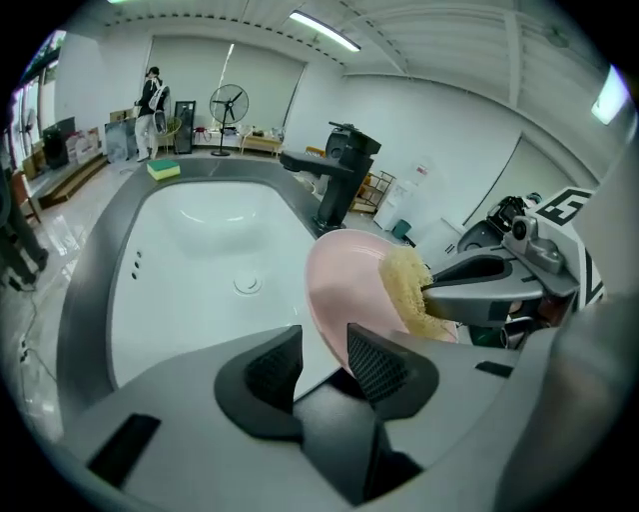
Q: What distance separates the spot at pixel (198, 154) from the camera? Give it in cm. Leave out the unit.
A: 207.2
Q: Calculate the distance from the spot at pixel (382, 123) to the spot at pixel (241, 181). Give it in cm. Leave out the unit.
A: 327.2
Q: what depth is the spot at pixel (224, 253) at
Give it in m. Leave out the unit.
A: 0.303
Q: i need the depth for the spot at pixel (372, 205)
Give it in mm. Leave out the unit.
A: 2616
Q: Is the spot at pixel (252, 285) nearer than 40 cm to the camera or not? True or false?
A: true
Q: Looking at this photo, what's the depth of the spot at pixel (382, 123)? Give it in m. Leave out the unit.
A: 2.225
